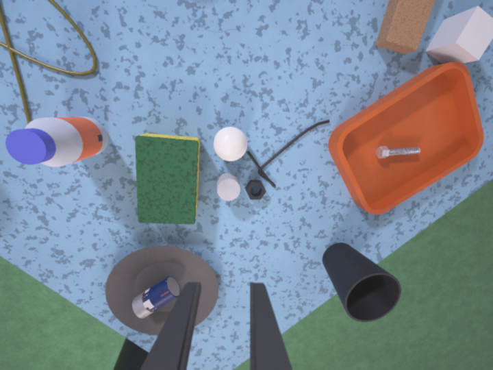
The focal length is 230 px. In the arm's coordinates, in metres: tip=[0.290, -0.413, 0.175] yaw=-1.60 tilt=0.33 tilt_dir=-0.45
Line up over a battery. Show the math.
Battery: pixel (156, 297)
Where the gripper would land: (218, 166)
Error right in the picture ≈ -0.095 m
Error up in the picture ≈ -0.182 m
Picture right, in the arm's axes = (cos(yaw), sin(yaw)) = (cos(-1.60), sin(-1.60)) = (-0.029, -1.000)
Picture up, in the arm's axes = (-sin(yaw), cos(yaw)) = (1.000, -0.029)
Move = error right * picture right + error up * picture up = -0.095 * (-0.029, -1.000) + (-0.182) * (1.000, -0.029) = (-0.179, 0.100) m
New position = tip + move = (0.290, -0.413) + (-0.179, 0.100) = (0.111, -0.313) m
Length of the move = sqrt((-0.179)^2 + 0.100^2) = 0.205 m
Lined up already (within 0.02 m)? 0.205 >= 0.02, so no
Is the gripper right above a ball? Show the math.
Ball: pixel (230, 144)
Where the gripper would land: (218, 166)
Error right in the picture ≈ 0.014 m
Error up in the picture ≈ 0.035 m
Picture right, in the arm's axes = (cos(yaw), sin(yaw)) = (cos(-1.60), sin(-1.60)) = (-0.029, -1.000)
Picture up, in the arm's axes = (-sin(yaw), cos(yaw)) = (1.000, -0.029)
Move = error right * picture right + error up * picture up = 0.014 * (-0.029, -1.000) + 0.035 * (1.000, -0.029) = (0.035, -0.015) m
New position = tip + move = (0.290, -0.413) + (0.035, -0.015) = (0.325, -0.428) m
Length of the move = sqrt(0.035^2 + (-0.015)^2) = 0.038 m
Lined up (within 0.02 m)? 0.038 >= 0.02, so no
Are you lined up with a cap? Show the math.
Cap: pixel (228, 187)
Where the gripper would land: (218, 166)
Error right in the picture ≈ 0.012 m
Error up in the picture ≈ -0.022 m
Picture right, in the arm's axes = (cos(yaw), sin(yaw)) = (cos(-1.60), sin(-1.60)) = (-0.029, -1.000)
Picture up, in the arm's axes = (-sin(yaw), cos(yaw)) = (1.000, -0.029)
Move = error right * picture right + error up * picture up = 0.012 * (-0.029, -1.000) + (-0.022) * (1.000, -0.029) = (-0.022, -0.011) m
New position = tip + move = (0.290, -0.413) + (-0.022, -0.011) = (0.268, -0.424) m
Length of the move = sqrt((-0.022)^2 + (-0.011)^2) = 0.025 m
Lined up (within 0.02 m)? 0.025 >= 0.02, so no
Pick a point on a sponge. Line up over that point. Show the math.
Sponge: pixel (167, 178)
Where the gripper would land: (218, 166)
Error right in the picture ≈ -0.062 m
Error up in the picture ≈ -0.005 m
Picture right, in the arm's axes = (cos(yaw), sin(yaw)) = (cos(-1.60), sin(-1.60)) = (-0.029, -1.000)
Picture up, in the arm's axes = (-sin(yaw), cos(yaw)) = (1.000, -0.029)
Move = error right * picture right + error up * picture up = -0.062 * (-0.029, -1.000) + (-0.005) * (1.000, -0.029) = (-0.003, 0.062) m
New position = tip + move = (0.290, -0.413) + (-0.003, 0.062) = (0.287, -0.351) m
Length of the move = sqrt((-0.003)^2 + 0.062^2) = 0.062 m
Lined up already (within 0.02 m)? 0.062 >= 0.02, so no
